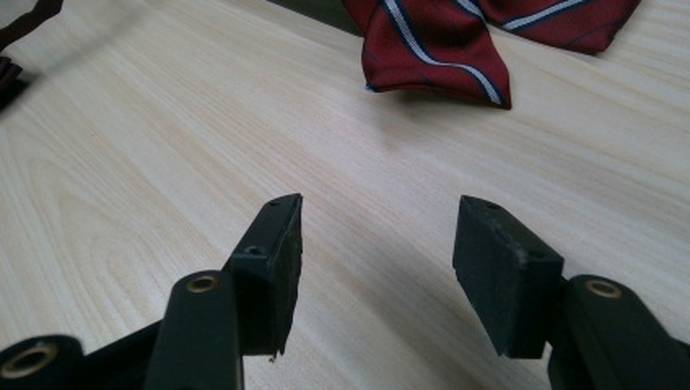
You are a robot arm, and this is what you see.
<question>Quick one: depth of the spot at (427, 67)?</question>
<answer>Around 14.2 cm.</answer>
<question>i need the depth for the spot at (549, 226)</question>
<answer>12.4 cm.</answer>
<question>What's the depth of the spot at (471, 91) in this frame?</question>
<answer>14.0 cm.</answer>
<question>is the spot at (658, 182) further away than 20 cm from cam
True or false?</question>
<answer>False.</answer>
